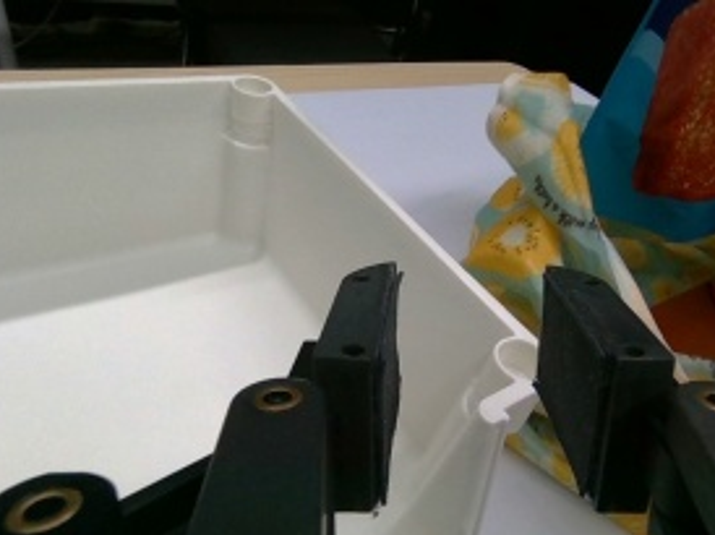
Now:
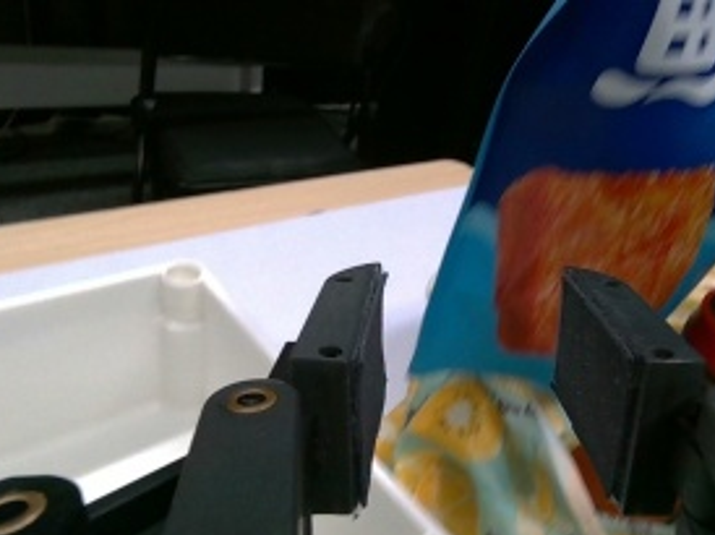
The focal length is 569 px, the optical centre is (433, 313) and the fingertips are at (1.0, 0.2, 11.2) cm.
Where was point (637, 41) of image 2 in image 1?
out of view
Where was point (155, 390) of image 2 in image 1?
[213, 218]
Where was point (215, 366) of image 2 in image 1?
[282, 196]
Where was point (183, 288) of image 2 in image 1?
[254, 101]
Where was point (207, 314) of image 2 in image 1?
[277, 136]
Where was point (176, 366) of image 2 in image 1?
[238, 192]
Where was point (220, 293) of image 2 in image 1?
[293, 109]
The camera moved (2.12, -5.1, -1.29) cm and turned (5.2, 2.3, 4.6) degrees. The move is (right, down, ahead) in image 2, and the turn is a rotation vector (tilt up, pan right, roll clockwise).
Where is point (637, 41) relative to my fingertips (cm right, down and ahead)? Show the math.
In image 1: out of view, so can't triangulate
Estimated depth ≈ 13.6 cm
Right of the camera = (x − centre x) × depth ÷ focal length = (637 − 433) × 13.6 ÷ 569 = 4.9 cm
Down from the camera = (y − centre y) × depth ÷ focal length = (41 − 313) × 13.6 ÷ 569 = -6.5 cm
From the fingertips = (right, down, depth) − fingertips = (4.9, -6.5, 13.6) − (1.0, 0.2, 11.2) = (3.9, -6.7, 2.4) cm
Would the fingertips close on that exact spot? no
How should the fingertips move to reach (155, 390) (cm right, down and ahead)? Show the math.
In image 1: (213, 218)
Lens distortion: small
Corrected for the turn = (213, 218) rotated by (-5.2, -2.3, -4.6) degrees = (184, 288)
Disparity in y = 288 − 390 = -102 px
Pixels from centre = 288 − 313 = -25 px
Depth = (focal length × move down − pixels from centre × move ahead) ÷ disparity = (569 × (-5.1) − (-25) × (-1.29)) ÷ (-102) = (-2901.9 − 32.25) ÷ (-102) = -2934.15 ÷ (-102) = 28.8 cm
Right of the camera = (x − centre x) × depth ÷ focal length = (155 − 433) × 28.8 ÷ 569 = -14.1 cm
Down from the camera = (y − centre y) × depth ÷ focal length = (390 − 313) × 28.8 ÷ 569 = 3.9 cm
From the fingertips = (right, down, depth) − fingertips = (-14.1, 3.9, 28.8) − (1.0, 0.2, 11.2) = (-15.1, 3.7, 17.6) cm
Would the fingertips close on that exact spot? no
